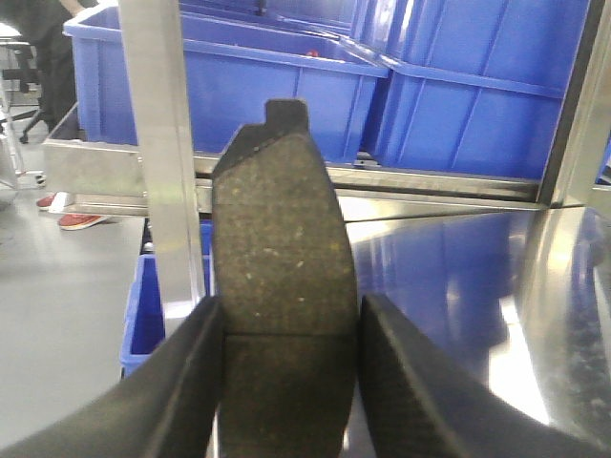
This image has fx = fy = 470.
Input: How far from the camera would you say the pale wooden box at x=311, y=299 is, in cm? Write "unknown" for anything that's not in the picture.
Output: unknown
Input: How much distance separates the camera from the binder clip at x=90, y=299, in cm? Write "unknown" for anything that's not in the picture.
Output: unknown
Input: Depth of the blue bins at x=431, y=104 minus depth of point x=97, y=156, in cm? Write "unknown" for anything that's not in the picture.
Output: 12.0 centimeters.
